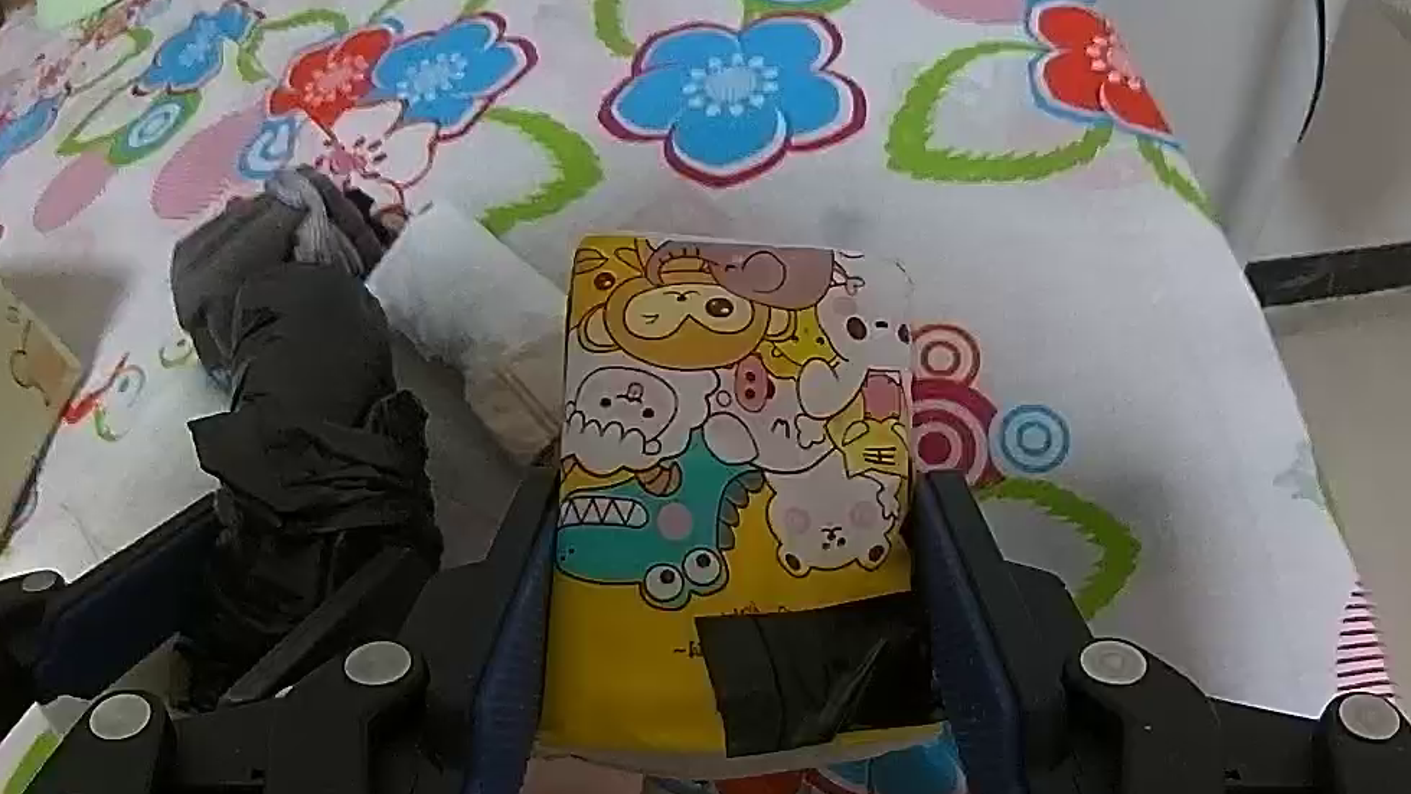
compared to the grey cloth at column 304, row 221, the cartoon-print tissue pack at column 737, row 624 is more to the right in this shot.
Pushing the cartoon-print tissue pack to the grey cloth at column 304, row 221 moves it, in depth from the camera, farther
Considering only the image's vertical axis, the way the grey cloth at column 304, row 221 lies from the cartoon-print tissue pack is up.
